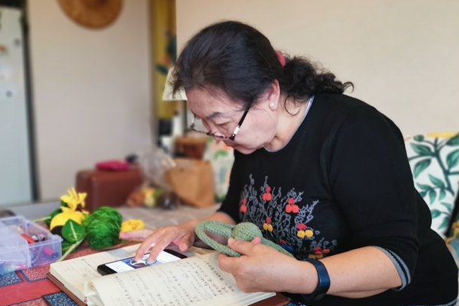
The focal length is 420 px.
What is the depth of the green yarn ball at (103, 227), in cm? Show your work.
Edges: (103, 206), (103, 248)
Real size ≈ 9.6 cm
Size in pixels = 248 − 206 = 42 px
Distance from the camera = focal length × real size ÷ size in pixels = 420 × 9.6 ÷ 42 = 96.0 cm
